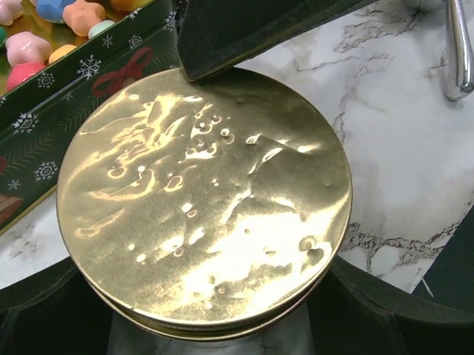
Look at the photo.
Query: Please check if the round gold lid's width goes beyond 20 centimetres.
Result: no
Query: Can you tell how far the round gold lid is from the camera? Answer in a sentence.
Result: The z-distance from the camera to the round gold lid is 9.0 centimetres.
